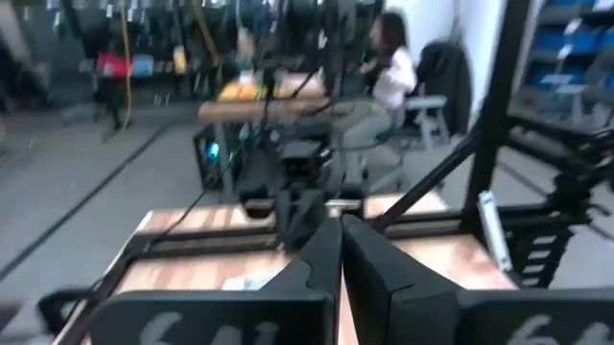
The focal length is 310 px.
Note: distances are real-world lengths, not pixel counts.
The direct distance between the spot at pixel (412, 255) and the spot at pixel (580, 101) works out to 3.64 m.
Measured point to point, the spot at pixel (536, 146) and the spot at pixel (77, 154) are 4.29 m apart.
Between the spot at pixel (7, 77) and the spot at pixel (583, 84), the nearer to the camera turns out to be the spot at pixel (583, 84).
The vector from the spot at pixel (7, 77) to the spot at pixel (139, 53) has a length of 1.73 m.
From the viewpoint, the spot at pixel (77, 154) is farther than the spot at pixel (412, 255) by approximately 2.91 m.
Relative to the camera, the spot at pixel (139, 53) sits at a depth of 3.95 m.
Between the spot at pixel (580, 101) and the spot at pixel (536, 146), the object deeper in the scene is the spot at pixel (580, 101).
